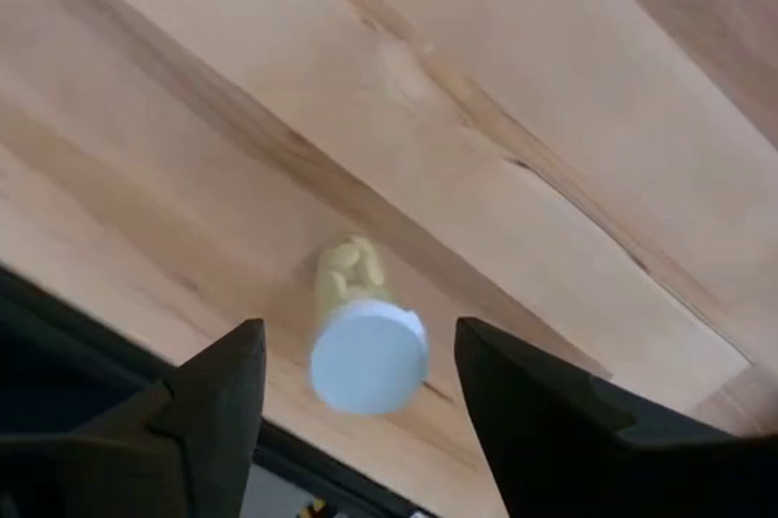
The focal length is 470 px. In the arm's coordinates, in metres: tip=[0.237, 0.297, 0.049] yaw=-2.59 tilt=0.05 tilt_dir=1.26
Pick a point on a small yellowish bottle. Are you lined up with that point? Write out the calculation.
Small yellowish bottle: pixel (361, 331)
Going straight down, the gripper lands at: (368, 337)
Offset right in the image ≈ -0.002 m
Offset up in the image ≈ 0.006 m
Image right, in the arm's axes = (cos(yaw), sin(yaw)) = (cos(-2.59), sin(-2.59)) = (-0.852, -0.524)
Image up, in the arm's axes = (-sin(yaw), cos(yaw)) = (0.524, -0.852)
Move = offset right · image right + offset up · image up = -0.002 · (-0.852, -0.524) + 0.006 · (0.524, -0.852) = (0.005, -0.004) m
Target = tip + move = (0.237, 0.297) + (0.005, -0.004) = (0.242, 0.293) m
Distance to move = √(0.005² + (-0.004)²) = 0.006 m
Lined up (within 0.02 m)? 0.006 < 0.02, so yes
